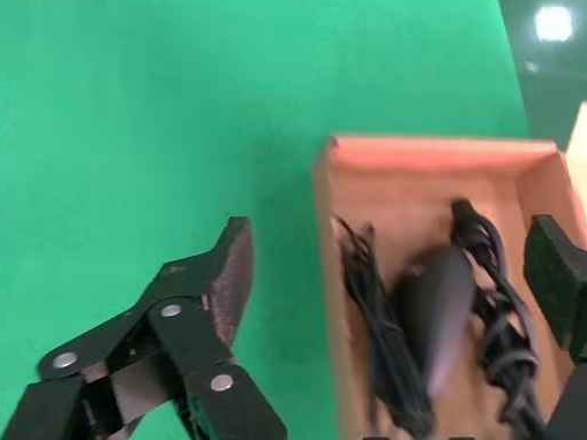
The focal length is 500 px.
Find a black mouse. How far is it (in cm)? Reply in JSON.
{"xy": [434, 290], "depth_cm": 30.7}
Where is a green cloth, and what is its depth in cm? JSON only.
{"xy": [121, 76], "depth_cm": 32.0}
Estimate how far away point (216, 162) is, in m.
0.320
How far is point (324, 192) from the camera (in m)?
0.320
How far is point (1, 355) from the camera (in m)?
0.251
